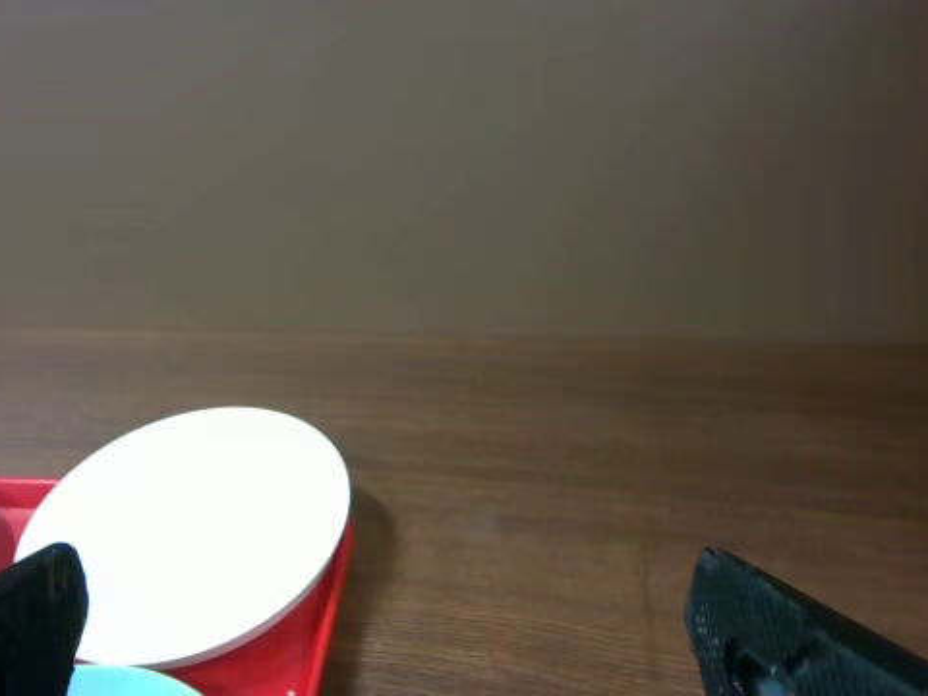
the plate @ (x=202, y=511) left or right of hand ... left
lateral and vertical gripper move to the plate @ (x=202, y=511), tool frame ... left: 11.5 centimetres / down: 18.2 centimetres
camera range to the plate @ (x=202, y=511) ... 38.5 centimetres
